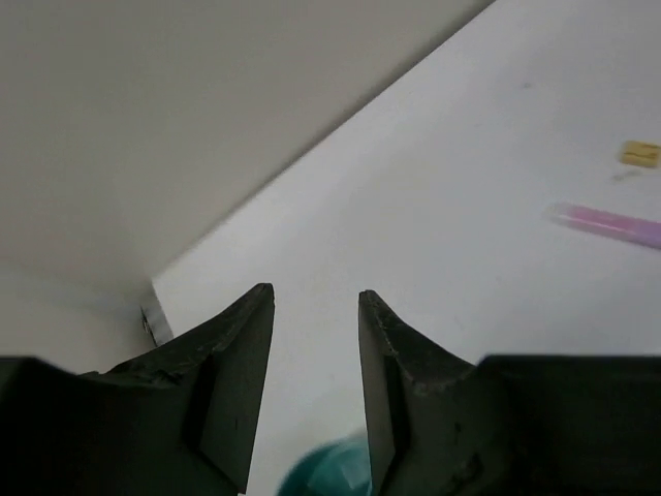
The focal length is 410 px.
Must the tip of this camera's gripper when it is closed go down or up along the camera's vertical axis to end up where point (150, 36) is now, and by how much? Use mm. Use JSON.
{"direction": "up", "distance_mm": 219}

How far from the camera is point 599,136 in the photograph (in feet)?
1.500

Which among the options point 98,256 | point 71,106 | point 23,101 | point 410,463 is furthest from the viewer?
point 98,256

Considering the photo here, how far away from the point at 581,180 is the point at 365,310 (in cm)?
43.3

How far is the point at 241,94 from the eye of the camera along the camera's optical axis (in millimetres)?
477

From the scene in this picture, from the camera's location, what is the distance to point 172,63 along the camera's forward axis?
1.336 feet

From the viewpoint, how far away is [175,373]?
0.069 metres

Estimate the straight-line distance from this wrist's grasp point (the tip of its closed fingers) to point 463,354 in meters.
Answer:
0.317

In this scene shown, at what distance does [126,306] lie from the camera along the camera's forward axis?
603 millimetres

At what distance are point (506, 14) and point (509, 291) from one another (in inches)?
15.74

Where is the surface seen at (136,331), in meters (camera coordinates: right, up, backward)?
(-0.281, -0.115, -0.585)

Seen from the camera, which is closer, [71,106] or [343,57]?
[71,106]

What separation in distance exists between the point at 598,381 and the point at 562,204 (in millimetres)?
475

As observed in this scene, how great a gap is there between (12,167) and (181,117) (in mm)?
172

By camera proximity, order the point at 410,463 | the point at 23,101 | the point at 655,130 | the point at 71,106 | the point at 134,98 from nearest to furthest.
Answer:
the point at 410,463 < the point at 23,101 < the point at 71,106 < the point at 134,98 < the point at 655,130

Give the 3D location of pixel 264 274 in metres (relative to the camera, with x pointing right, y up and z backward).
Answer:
(-0.085, -0.029, -0.527)

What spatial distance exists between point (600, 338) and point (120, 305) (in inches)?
23.90

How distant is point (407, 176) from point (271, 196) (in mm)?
190

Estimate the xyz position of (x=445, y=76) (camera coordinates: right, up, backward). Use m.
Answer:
(0.158, 0.240, -0.553)

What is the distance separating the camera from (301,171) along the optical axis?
0.570 meters

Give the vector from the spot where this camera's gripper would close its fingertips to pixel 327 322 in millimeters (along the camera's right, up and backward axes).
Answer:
(3, -67, -327)

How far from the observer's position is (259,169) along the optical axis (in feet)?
1.918

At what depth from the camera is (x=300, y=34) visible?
18.13 inches

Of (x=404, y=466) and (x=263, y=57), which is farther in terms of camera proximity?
(x=263, y=57)

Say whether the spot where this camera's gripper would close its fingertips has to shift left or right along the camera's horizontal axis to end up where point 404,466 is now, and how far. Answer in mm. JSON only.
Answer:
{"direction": "right", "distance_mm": 19}

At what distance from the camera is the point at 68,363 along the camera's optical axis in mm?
438
